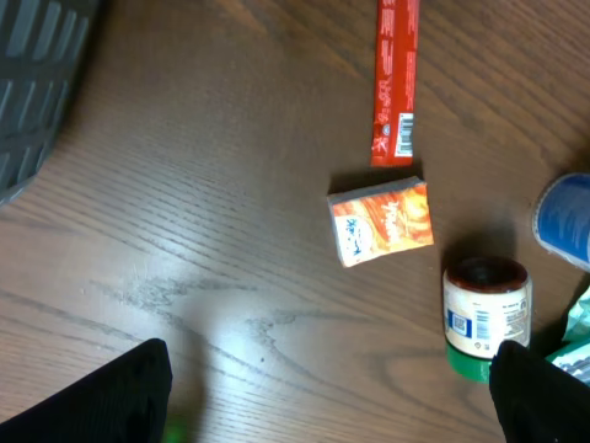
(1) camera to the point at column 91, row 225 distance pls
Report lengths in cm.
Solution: 30.6 centimetres
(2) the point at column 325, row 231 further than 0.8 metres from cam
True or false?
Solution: False
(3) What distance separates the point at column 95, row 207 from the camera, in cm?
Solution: 30.2 centimetres
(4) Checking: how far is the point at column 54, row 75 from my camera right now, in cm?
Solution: 23.5 centimetres
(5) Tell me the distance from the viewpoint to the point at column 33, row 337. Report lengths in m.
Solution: 0.326 metres
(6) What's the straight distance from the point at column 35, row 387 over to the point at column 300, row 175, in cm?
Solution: 27.4 centimetres
